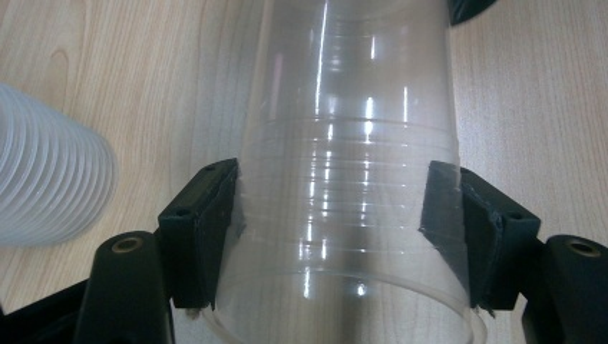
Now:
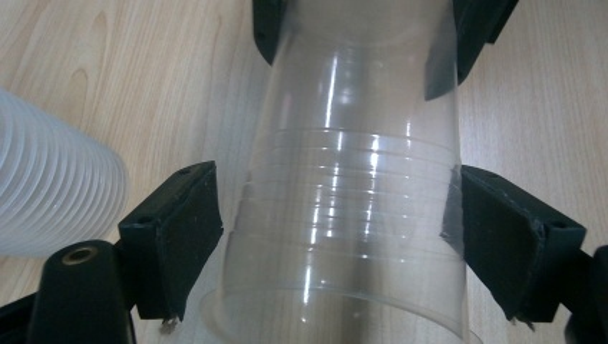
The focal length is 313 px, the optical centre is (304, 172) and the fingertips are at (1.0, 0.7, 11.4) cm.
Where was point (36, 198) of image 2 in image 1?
[20, 185]
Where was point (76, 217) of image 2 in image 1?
[62, 203]
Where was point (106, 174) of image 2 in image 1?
[93, 158]
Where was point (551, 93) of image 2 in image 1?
[552, 62]
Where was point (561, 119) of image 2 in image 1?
[562, 88]
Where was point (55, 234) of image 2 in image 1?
[40, 221]
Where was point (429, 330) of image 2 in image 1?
[430, 305]
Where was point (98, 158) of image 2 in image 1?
[83, 142]
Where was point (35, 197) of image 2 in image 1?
[19, 183]
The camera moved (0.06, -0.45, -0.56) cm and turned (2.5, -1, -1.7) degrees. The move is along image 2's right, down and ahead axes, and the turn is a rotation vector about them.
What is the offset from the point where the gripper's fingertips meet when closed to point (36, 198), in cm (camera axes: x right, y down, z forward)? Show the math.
In image 1: (20, 185)
Lens distortion: small
With the camera's turn undone = (20, 185) rotated by (-2.5, 1, 1.7) degrees = (29, 190)
Parallax in y = 190 - 198 = -8 px, too small to triangulate
Estimated depth ≈ 13.2 cm
Right of the camera = (x - centre x) * depth / focal length = (36 - 304) * 13.2 / 313 = -11.3 cm
Down from the camera = (y - centre y) * depth / focal length = (198 - 172) * 13.2 / 313 = 1.1 cm
From the fingertips = (right, down, depth) - fingertips = (-11.3, 1.1, 13.2) - (1.0, 0.7, 11.4) = (-12.3, 0.4, 1.8) cm
Between the fingers? no
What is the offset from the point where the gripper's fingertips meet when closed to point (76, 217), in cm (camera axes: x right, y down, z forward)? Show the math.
In image 1: (62, 203)
Lens distortion: small
With the camera's turn undone = (62, 203) rotated by (-2.5, 1, 1.7) degrees = (68, 209)
Parallax in x = 68 - 76 = -8 px, too small to triangulate
Estimated depth ≈ 15.3 cm
Right of the camera ≈ -11.3 cm
Down from the camera ≈ 2.2 cm
From the fingertips = (right, down, depth) - fingertips = (-11.3, 2.2, 15.3) - (1.0, 0.7, 11.4) = (-12.3, 1.5, 3.9) cm
Between the fingers? no
